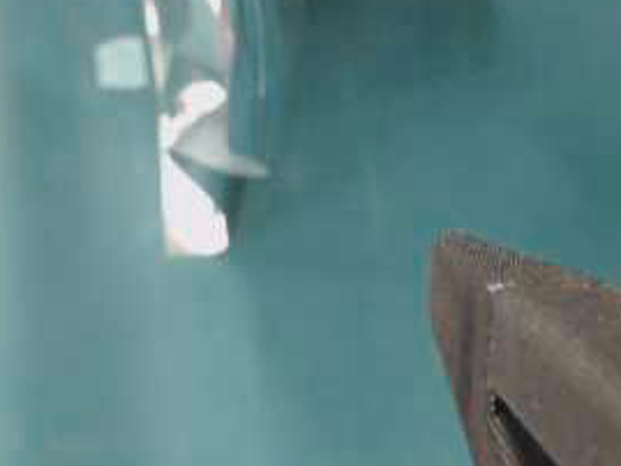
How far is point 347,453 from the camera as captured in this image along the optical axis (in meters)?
0.376

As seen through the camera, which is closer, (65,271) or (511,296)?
(511,296)

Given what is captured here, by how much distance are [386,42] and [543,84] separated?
4.2 cm

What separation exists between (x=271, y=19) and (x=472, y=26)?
13.9 centimetres

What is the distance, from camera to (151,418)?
372mm

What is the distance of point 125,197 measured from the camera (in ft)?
1.245

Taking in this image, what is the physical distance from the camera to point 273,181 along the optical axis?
0.385 m

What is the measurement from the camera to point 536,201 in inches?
15.44

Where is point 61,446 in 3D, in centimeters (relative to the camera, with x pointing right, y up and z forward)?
(-6.2, -5.3, 36.8)

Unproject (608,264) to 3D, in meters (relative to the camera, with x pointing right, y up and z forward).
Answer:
(0.076, -0.008, 0.392)

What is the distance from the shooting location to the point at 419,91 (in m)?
0.393

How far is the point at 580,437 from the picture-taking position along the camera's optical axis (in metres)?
0.110

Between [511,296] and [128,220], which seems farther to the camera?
[128,220]

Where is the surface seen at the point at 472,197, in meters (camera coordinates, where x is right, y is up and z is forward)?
(0.041, 0.009, 0.390)

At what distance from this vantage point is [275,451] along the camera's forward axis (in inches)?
14.74

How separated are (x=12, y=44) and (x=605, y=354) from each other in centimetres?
29.3

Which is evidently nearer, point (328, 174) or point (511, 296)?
point (511, 296)

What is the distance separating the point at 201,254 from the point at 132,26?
6.2 cm

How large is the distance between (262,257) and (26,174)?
0.063m

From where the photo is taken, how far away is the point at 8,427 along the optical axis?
0.367 metres
